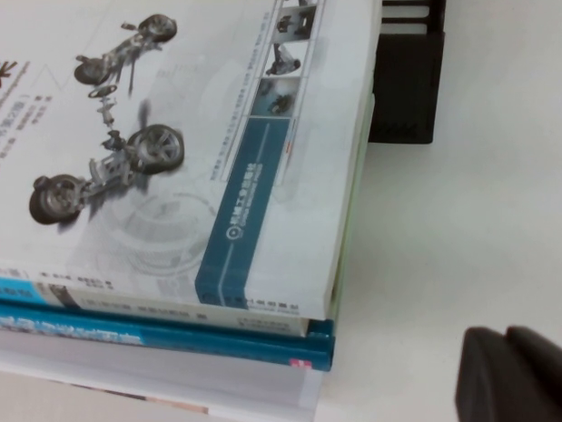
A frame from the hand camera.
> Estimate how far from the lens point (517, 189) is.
36.3 cm.
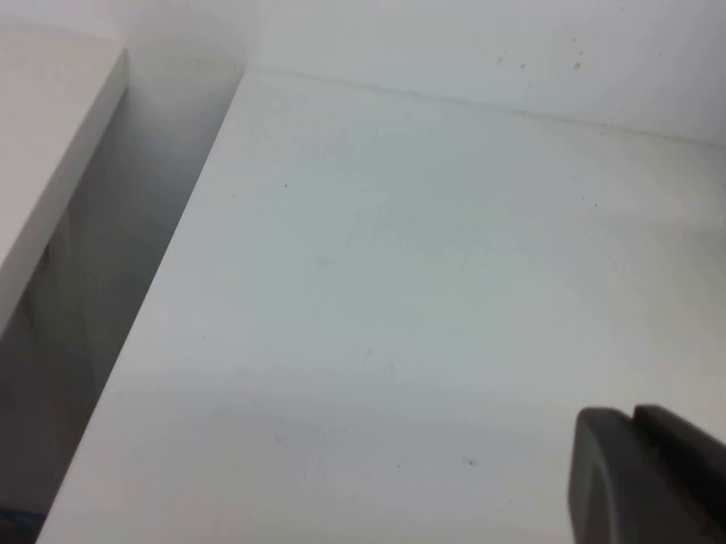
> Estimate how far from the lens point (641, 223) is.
48.5 cm.
